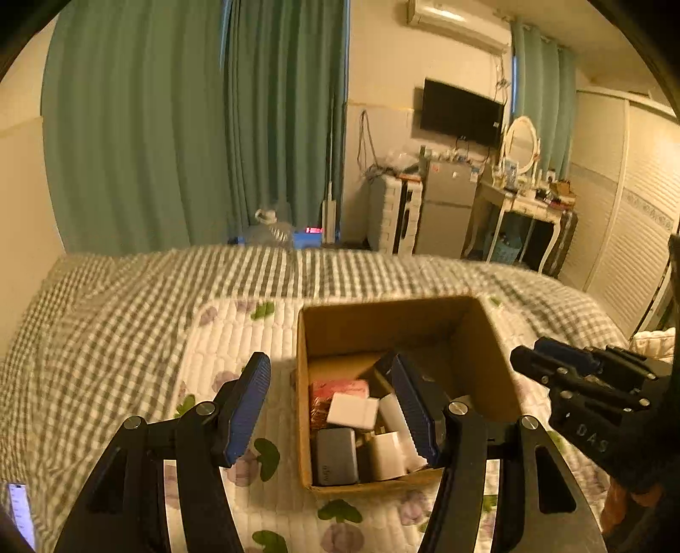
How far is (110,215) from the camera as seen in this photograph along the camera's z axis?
0.74 meters

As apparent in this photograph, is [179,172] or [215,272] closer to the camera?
[215,272]

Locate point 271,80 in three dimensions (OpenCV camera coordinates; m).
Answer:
(-0.457, -1.642, 1.513)

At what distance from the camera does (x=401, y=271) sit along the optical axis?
503 mm

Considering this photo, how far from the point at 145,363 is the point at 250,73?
2181 millimetres

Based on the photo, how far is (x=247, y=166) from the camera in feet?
6.22

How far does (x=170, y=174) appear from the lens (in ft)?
3.52

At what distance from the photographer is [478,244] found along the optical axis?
80.82 inches

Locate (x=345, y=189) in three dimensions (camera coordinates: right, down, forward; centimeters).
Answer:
(12.8, -82.4, 201.6)

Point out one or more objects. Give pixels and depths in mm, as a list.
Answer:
- cardboard box (383, 309): 293 mm
- white carton (353, 411): 274 mm
- pink packet (340, 389): 315 mm
- grey case (334, 462): 228 mm
- quilted bed (238, 336): 357 mm

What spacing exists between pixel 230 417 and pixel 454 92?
228.1 cm

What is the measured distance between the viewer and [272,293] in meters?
0.44

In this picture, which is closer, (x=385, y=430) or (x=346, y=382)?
(x=385, y=430)

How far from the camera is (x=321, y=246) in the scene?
2.23 metres

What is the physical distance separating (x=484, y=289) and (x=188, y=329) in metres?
0.54

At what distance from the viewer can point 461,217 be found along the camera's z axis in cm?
169.1

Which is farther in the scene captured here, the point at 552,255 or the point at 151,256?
the point at 552,255

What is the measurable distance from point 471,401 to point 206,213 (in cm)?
176.8
